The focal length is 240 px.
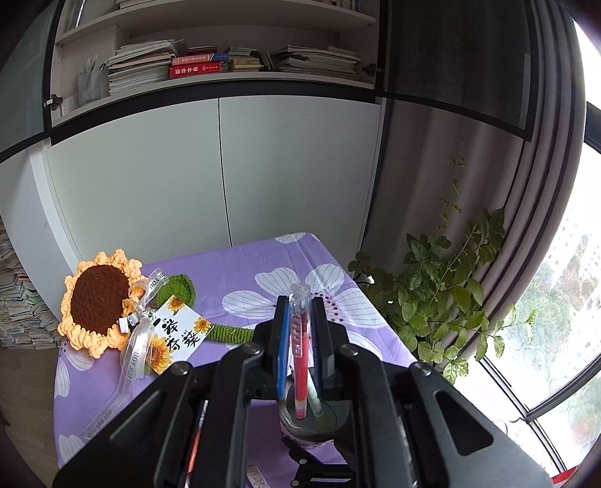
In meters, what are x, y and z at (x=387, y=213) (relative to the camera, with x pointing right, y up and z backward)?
(0.352, 0.122, -0.899)

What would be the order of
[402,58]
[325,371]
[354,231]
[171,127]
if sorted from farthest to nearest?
1. [354,231]
2. [402,58]
3. [171,127]
4. [325,371]

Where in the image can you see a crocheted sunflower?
(98, 301)

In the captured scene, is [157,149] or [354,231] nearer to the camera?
[157,149]

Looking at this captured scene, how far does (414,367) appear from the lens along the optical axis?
2.61 inches

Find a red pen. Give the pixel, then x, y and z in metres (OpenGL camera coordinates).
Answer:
(299, 350), at (-0.001, -0.059, -0.119)

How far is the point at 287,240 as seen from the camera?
53.1 cm

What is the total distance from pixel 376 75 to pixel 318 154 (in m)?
0.366

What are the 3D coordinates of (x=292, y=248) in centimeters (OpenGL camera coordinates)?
(-1.8, -1.0, -50.8)

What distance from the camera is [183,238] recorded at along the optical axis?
2.145ft

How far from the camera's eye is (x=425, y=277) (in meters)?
0.540

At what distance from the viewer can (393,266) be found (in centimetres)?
92.5

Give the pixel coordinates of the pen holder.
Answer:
(335, 419)

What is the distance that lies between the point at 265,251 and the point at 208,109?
389 mm

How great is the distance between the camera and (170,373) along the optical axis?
61mm

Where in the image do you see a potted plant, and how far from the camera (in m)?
[447, 301], 0.592 m

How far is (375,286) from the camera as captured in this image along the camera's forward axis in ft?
2.292

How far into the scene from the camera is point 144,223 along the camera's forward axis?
56.8cm

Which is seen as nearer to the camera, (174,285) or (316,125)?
(174,285)

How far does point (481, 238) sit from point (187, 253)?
0.888 metres

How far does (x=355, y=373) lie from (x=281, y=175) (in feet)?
2.197
